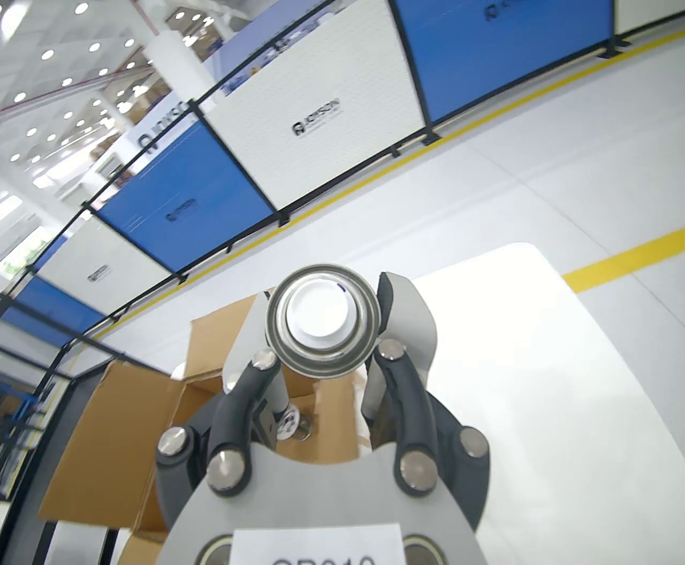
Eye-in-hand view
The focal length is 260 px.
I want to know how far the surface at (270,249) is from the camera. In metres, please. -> It's about 2.381 m away.
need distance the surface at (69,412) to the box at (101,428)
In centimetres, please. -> Somewhere around 67.4 cm.
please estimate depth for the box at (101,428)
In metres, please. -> Roughly 0.354 m from the viewpoint.
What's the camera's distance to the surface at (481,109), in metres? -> 2.044 m.
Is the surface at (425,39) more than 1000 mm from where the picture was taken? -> Yes.
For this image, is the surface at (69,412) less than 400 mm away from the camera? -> No.
